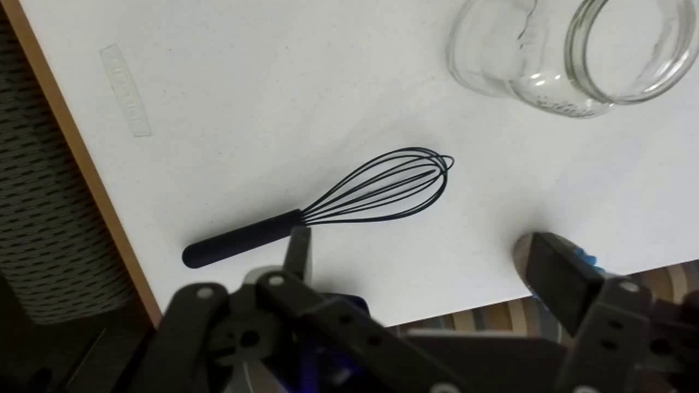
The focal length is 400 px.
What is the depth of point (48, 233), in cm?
44.7
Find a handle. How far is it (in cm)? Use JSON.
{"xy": [251, 236], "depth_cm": 37.8}
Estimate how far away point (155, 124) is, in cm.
35.3
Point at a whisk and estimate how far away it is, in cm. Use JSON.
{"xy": [399, 180], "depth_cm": 38.5}
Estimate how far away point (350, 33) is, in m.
0.336
